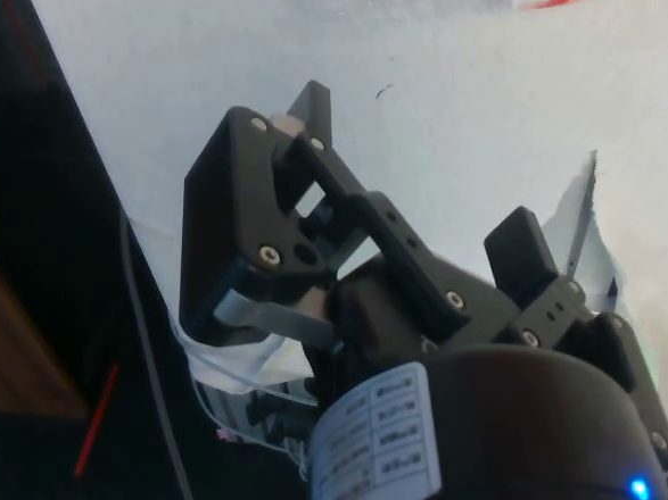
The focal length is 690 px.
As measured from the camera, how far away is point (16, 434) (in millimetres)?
979

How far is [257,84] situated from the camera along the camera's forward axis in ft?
1.582

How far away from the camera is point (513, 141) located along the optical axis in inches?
19.37

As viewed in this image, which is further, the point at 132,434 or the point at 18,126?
the point at 18,126

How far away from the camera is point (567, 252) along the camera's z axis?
567mm

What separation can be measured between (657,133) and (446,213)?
6.23 inches

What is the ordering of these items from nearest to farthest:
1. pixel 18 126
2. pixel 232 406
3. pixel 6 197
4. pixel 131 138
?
pixel 131 138 → pixel 232 406 → pixel 6 197 → pixel 18 126

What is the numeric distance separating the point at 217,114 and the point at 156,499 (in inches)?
23.46

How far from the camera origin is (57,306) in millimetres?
1132

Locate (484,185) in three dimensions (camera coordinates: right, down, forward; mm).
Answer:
(114, -49, 525)

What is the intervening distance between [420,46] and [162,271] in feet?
1.104

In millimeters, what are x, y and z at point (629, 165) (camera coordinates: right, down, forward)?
(209, -60, 494)

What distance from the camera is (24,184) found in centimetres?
133.6

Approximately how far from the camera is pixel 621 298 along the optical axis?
0.559 m

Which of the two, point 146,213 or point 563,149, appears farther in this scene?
point 146,213

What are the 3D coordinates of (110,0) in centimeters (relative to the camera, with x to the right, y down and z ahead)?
(-14.2, -16.0, 44.7)

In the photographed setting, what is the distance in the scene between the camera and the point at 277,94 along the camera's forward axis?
486 millimetres

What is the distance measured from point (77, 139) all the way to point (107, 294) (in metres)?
0.432

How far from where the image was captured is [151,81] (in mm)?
491

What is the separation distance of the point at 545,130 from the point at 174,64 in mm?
259

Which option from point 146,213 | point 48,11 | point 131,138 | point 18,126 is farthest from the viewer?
point 18,126

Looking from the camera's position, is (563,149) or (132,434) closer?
(563,149)

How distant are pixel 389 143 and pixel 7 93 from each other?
129.9 centimetres
